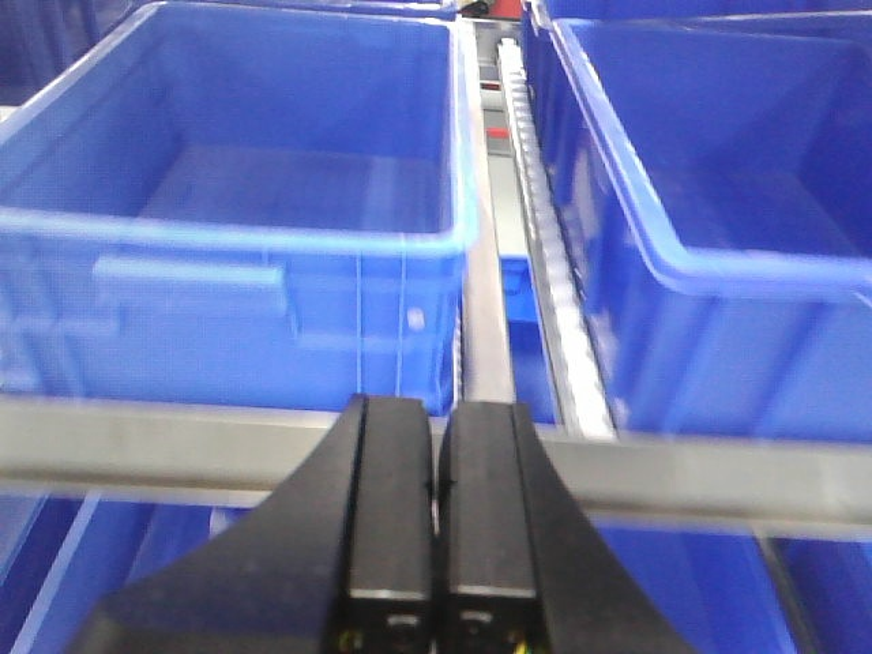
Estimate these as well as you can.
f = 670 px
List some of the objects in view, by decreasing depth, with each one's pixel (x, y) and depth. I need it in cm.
1. blue plastic bin: [720, 202], 76.3 cm
2. blue plastic bin: [222, 205], 68.2 cm
3. metal shelf frame: [173, 453], 47.9 cm

